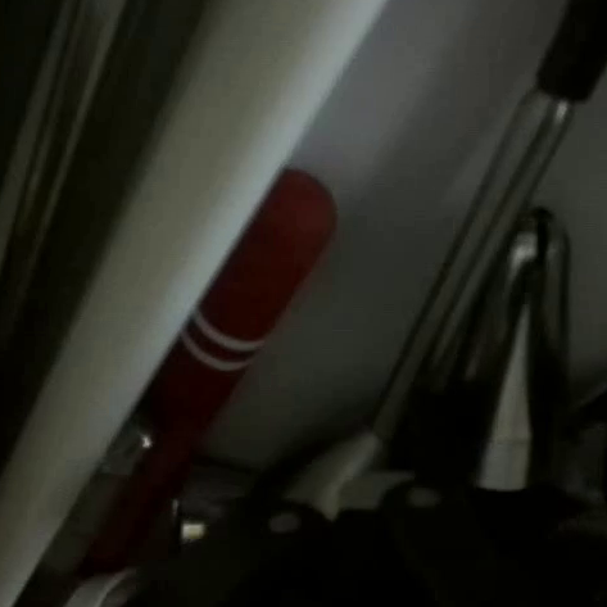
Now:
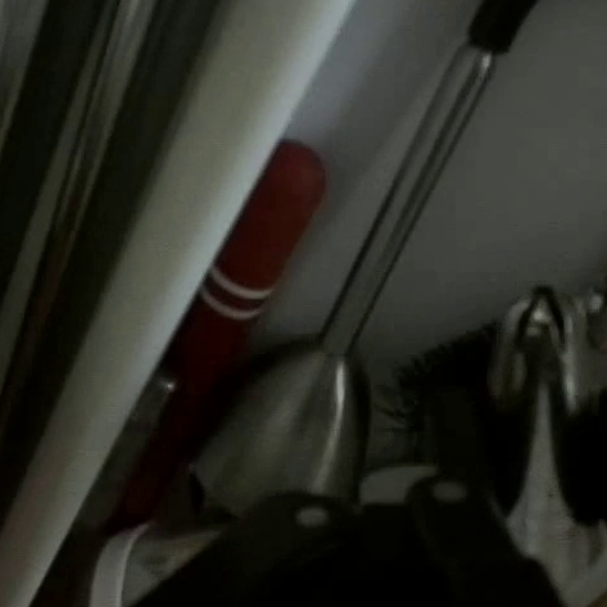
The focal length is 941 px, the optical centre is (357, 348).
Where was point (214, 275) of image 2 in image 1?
[198, 319]
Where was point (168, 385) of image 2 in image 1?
[143, 438]
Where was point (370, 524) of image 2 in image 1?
on the gripper
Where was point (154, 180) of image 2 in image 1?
[127, 204]
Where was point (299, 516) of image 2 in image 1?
on the gripper
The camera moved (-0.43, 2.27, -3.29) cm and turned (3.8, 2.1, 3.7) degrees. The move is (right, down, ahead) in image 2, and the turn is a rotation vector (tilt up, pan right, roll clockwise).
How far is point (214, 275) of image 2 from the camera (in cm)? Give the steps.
Match in image 1: (198, 319)
Lens distortion: small
Without the rotation = (198, 319) rotated by (-3.8, -2.1, -3.7) degrees = (163, 393)
Parallax in y = 393 - 275 = 118 px
Pixels from centre = 393 - 348 = 45 px
Depth = (focal length * move down - pixels from centre * move ahead) / parallax = (941 * 2.27 - 45 * (-3.29)) / 118 = (2136.07 - (-148.05)) / 118 = 2284.12 / 118 = 19.4 cm
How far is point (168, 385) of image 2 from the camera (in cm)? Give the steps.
Match in image 1: (143, 438)
Lens distortion: small
Without the rotation = (143, 438) rotated by (-3.8, -2.1, -3.7) degrees = (113, 518)
Parallax in y = 518 - 385 = 133 px
Pixels from centre = 518 - 348 = 170 px
Depth = (focal length * move down - pixels from centre * move ahead) / parallax = (941 * 2.27 - 170 * (-3.29)) / 133 = (2136.07 - (-559.3)) / 133 = 2695.37 / 133 = 20.3 cm
